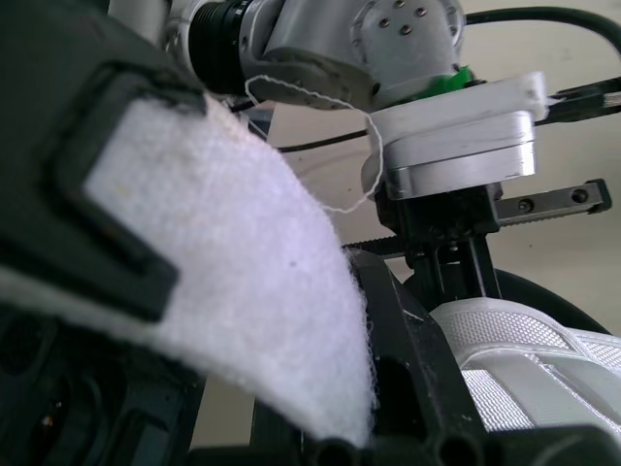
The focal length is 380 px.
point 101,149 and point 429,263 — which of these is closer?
point 101,149

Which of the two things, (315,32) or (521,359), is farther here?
(315,32)

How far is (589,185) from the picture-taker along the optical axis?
0.475 feet

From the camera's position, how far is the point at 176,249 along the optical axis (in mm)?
63

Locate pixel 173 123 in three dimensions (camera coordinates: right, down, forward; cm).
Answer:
(-2.5, -2.0, 6.9)

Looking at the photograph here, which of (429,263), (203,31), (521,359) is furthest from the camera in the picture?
(203,31)

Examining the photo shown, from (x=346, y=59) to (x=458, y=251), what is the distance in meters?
0.090

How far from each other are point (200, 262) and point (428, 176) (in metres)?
0.079

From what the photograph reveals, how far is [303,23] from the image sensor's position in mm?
165

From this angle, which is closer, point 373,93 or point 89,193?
point 89,193

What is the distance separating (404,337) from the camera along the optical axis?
0.219ft

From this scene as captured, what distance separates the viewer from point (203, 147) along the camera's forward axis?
0.071 metres

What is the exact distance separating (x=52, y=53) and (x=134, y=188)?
0.081 ft

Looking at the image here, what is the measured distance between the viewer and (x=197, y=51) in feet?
0.689

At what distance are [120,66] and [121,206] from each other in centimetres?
2.6

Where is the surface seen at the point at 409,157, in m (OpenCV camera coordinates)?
(0.030, -0.024, 0.117)

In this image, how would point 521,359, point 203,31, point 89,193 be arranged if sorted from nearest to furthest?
point 89,193
point 521,359
point 203,31

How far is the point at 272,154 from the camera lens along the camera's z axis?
0.075 m

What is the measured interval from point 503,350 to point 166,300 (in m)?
0.090

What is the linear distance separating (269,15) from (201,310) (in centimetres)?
16.9

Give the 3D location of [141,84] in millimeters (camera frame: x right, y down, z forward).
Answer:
(-31, -27, 67)

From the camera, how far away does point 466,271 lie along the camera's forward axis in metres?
0.135

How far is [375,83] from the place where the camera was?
152 mm
